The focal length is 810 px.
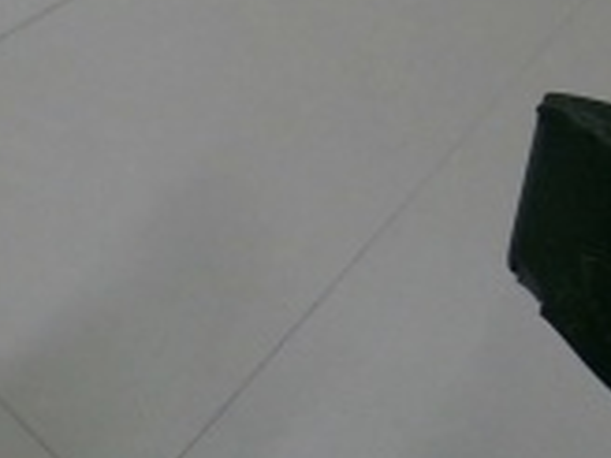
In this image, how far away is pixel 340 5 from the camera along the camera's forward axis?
8.80 inches

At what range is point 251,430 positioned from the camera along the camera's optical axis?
0.148 m

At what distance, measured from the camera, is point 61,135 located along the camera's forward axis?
6.57 inches

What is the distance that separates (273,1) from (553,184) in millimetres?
131

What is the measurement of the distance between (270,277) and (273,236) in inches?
0.40

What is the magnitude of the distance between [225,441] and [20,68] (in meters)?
0.093

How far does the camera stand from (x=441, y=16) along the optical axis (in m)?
0.236

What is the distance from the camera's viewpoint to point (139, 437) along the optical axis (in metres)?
0.139

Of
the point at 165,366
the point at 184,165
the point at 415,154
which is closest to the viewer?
the point at 165,366

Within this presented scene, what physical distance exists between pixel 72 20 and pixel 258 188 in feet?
0.200

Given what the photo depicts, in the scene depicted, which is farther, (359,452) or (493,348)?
(493,348)

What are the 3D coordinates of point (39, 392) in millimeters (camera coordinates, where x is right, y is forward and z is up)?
(-47, 136, -29)

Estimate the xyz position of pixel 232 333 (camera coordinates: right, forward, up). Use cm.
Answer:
(-1.5, 15.7, -2.0)

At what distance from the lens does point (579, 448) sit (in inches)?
6.80

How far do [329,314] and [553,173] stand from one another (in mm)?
75

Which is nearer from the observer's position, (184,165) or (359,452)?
(359,452)

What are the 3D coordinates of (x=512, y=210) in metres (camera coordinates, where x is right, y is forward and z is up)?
(0.047, 0.203, 0.005)

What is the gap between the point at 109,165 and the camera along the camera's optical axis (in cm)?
16.8

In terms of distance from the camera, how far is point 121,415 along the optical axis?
0.140 metres

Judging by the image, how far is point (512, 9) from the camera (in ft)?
0.815

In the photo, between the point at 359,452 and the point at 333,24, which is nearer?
the point at 359,452

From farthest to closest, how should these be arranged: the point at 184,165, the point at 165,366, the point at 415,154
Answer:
the point at 415,154
the point at 184,165
the point at 165,366
